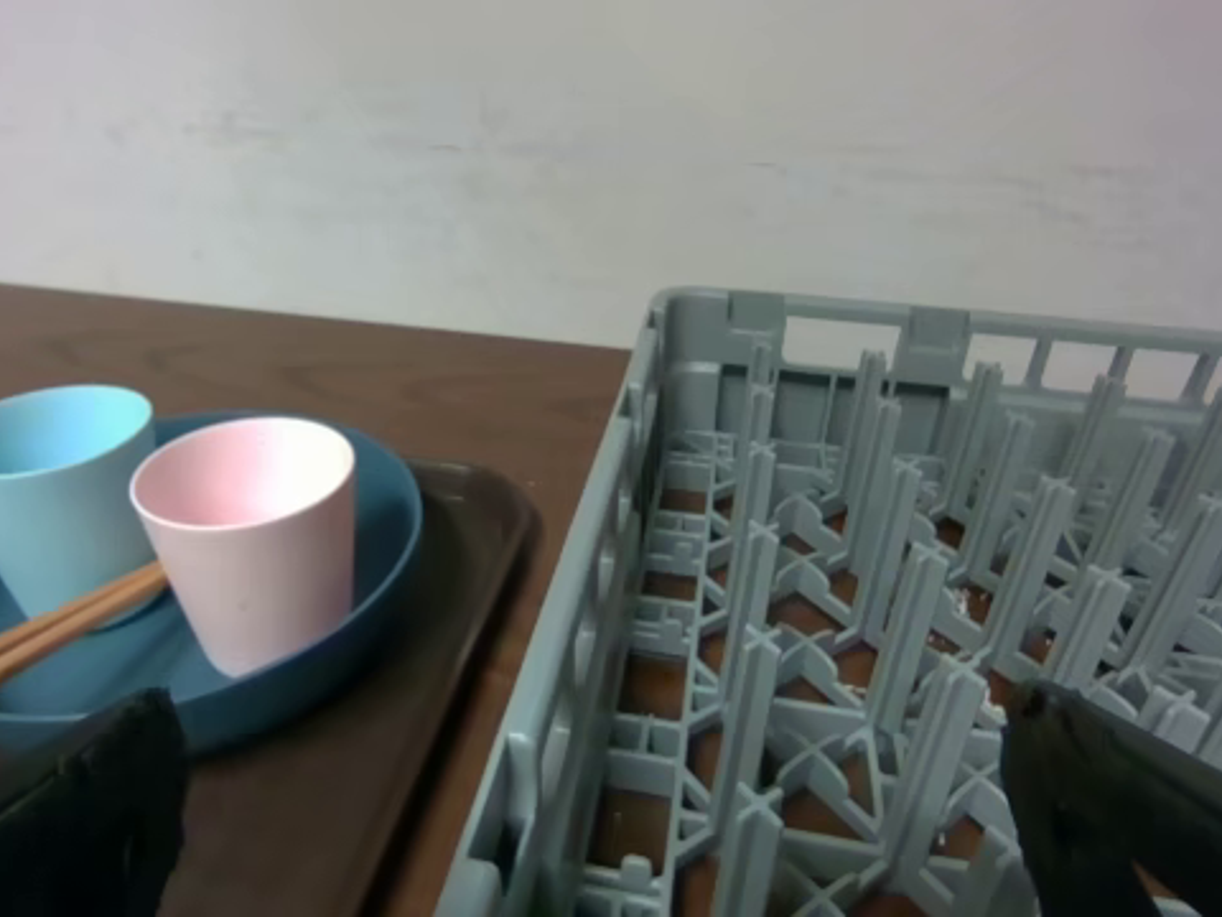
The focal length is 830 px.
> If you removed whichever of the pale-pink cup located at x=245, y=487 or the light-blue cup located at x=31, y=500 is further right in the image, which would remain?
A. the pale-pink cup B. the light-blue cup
B. the light-blue cup
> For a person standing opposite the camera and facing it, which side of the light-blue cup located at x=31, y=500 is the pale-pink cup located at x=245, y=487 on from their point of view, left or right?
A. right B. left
B. left
